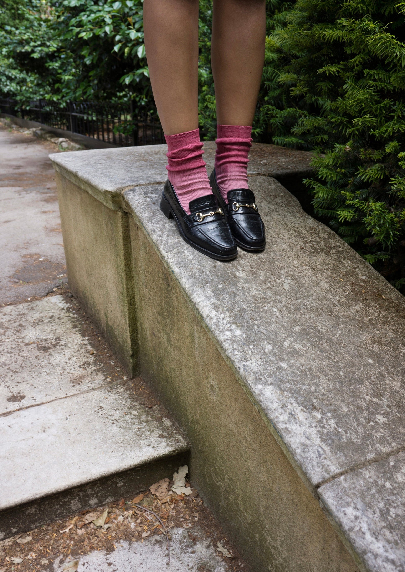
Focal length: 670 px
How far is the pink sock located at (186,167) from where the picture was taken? About 4.6 ft.
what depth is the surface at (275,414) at About 3.6 ft.
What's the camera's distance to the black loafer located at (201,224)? About 4.4 ft.
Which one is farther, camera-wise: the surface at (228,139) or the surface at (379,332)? The surface at (228,139).
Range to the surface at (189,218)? About 4.5 ft.
